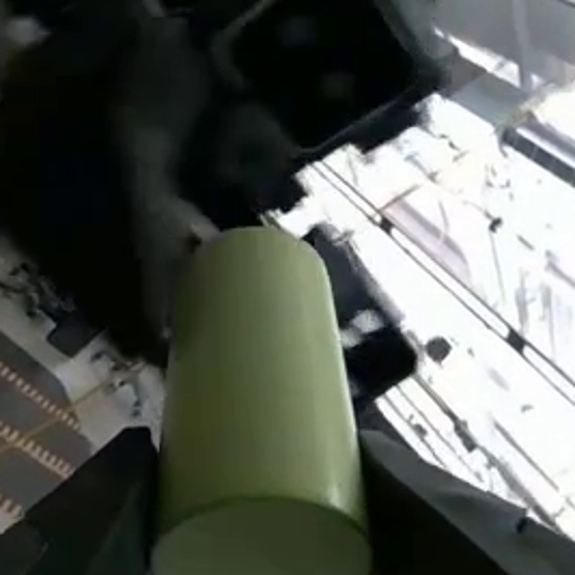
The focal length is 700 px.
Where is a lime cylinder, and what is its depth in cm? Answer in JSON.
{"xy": [259, 552], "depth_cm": 9.0}
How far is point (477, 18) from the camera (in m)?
3.653
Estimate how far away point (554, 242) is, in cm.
375.4
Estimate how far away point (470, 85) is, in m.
3.786
